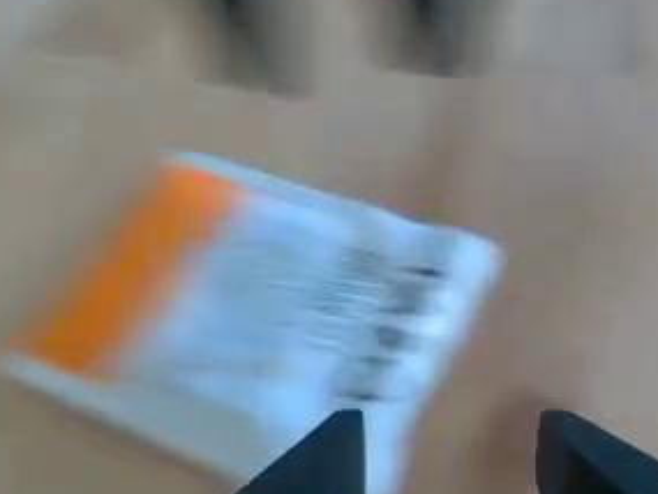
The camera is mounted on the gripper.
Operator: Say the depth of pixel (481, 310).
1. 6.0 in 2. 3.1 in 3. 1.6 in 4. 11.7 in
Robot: 1.
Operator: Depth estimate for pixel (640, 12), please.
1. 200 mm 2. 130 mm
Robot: 1.
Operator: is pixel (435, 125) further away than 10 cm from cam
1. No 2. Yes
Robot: 2.
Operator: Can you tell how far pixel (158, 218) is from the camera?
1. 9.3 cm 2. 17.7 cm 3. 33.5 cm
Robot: 2.
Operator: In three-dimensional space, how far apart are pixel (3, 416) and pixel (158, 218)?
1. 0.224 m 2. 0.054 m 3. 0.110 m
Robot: 2.
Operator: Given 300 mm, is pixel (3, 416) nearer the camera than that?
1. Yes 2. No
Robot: 1.
